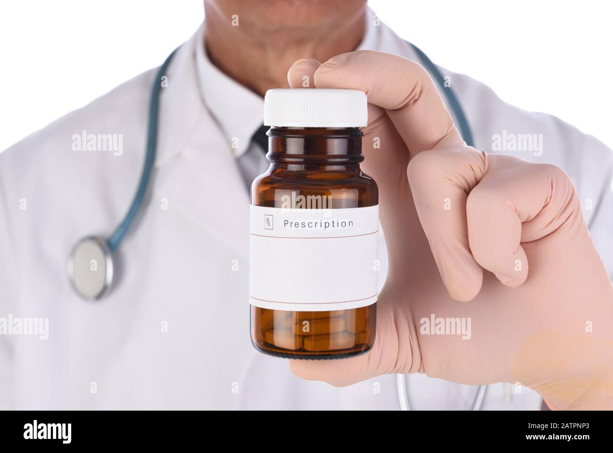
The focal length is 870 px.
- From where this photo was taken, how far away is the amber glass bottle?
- approximately 291 mm
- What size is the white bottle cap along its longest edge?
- approximately 35 mm
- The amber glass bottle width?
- approximately 42 mm
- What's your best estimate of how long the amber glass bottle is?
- approximately 91 mm
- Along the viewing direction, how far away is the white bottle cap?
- approximately 291 mm
